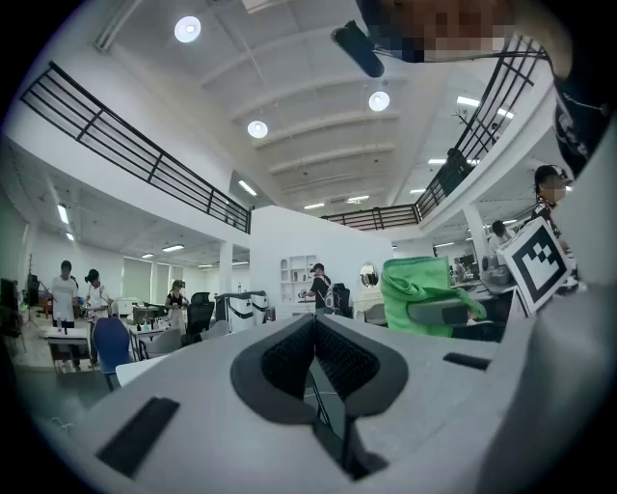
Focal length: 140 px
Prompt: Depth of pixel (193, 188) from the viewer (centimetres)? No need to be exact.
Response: The depth is 246 cm.

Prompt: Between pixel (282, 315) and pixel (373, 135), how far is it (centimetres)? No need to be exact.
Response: roughly 626 cm

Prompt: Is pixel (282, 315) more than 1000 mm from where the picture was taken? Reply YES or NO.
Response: YES

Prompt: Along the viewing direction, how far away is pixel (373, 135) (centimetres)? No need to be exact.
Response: The depth is 426 cm.

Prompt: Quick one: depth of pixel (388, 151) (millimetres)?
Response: Estimated at 4784 mm.

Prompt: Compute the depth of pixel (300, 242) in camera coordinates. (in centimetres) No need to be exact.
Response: I'd say 353 cm.

